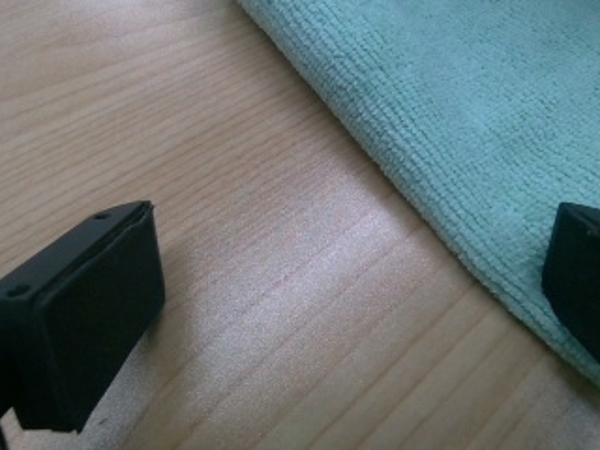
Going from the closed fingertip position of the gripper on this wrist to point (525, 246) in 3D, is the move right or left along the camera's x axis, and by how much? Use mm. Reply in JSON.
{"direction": "right", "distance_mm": 33}

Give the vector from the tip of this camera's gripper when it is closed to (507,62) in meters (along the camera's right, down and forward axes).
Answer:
(0.042, -0.048, 0.001)

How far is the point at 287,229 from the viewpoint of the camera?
104 millimetres

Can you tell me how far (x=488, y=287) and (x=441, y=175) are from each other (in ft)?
0.091

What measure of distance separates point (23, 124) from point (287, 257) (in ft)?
0.282

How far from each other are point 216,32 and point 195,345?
3.86 inches

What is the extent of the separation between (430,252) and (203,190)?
61 mm

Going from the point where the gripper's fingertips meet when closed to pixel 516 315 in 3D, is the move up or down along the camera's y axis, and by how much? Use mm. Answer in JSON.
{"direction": "down", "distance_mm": 19}

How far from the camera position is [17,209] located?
109 mm

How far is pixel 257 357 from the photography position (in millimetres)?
92

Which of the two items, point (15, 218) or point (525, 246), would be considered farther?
point (15, 218)

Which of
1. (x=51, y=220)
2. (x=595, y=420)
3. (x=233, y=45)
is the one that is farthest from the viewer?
(x=233, y=45)

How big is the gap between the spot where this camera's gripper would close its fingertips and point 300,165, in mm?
25

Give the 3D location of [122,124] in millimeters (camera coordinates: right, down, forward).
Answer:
(-50, -29, 119)

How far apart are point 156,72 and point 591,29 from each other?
0.136 m

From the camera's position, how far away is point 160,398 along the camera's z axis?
8.9cm

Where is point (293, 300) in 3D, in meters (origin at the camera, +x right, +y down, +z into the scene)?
(-0.001, 0.018, 0.097)

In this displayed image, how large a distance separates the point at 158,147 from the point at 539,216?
0.100 metres

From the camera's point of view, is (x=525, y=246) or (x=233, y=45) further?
(x=233, y=45)

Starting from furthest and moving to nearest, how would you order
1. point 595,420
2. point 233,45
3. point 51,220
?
point 233,45 > point 51,220 > point 595,420

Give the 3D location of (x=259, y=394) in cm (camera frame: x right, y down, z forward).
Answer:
(-0.9, 3.7, 8.9)

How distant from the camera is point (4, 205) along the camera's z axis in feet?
0.360

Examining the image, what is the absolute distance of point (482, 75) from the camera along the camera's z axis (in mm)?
108

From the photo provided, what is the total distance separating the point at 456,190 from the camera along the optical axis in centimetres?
9.2

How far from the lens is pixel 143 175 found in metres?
0.112

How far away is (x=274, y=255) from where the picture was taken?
102mm
